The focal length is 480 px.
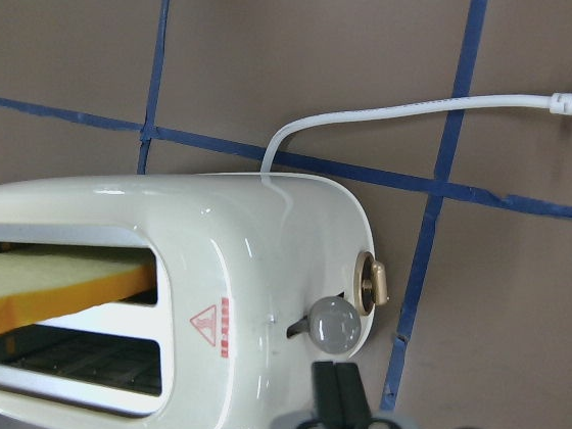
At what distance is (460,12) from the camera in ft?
0.981

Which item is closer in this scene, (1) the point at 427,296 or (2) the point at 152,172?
(1) the point at 427,296

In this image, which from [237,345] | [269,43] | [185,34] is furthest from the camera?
[185,34]

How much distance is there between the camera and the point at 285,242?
213 mm

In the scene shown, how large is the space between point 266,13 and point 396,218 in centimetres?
17.9

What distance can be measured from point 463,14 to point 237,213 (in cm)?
20.7

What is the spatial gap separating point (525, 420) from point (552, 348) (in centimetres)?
5.0

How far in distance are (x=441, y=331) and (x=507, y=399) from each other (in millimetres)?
58

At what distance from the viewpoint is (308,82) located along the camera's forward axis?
344mm

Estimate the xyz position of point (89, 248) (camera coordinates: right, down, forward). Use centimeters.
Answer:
(-10.4, 1.8, 25.5)

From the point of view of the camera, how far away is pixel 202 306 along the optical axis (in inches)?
7.70

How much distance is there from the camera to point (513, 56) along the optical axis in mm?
287

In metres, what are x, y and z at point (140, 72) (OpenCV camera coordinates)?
(-0.122, -0.120, 0.405)

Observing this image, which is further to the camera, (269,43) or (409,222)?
(269,43)

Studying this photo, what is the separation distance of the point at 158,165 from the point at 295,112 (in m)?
0.131

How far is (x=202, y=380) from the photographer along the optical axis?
0.198 m

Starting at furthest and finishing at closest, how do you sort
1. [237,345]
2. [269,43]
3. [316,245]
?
[269,43], [316,245], [237,345]

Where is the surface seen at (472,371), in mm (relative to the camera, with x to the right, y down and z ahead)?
(122, 103, 307)

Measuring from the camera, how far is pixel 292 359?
19.9 cm

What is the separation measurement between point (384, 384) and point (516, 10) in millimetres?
258

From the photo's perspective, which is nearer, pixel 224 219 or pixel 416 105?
pixel 224 219

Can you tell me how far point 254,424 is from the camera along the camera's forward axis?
19.3 centimetres

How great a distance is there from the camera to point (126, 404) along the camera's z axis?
22.4cm
